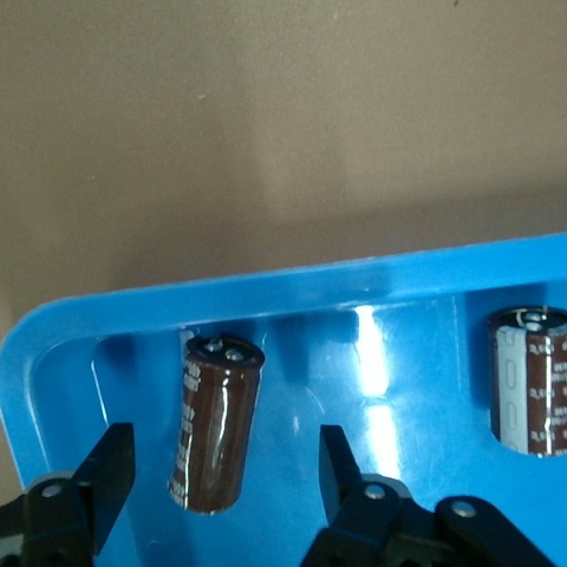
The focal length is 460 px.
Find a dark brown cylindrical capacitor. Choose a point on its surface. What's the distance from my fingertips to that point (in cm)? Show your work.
Where the fingertips would meet: at (225, 461), depth ≈ 16.4 cm
Dark brown cylindrical capacitor: at (222, 365), depth ≈ 15.2 cm
Forward = object depth - fingertip depth = 15.2 - 16.4 = -1.2 cm
Right of the fingertips ≈ 0.0 cm
Down from the fingertips ≈ -3.7 cm
Straight-line distance = √(forward² + right² + down²) = √((-1.2)² + 0.0² + (-3.7)²) = 3.9 cm
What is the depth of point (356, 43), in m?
0.155
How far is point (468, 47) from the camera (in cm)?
15.4
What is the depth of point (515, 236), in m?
0.170
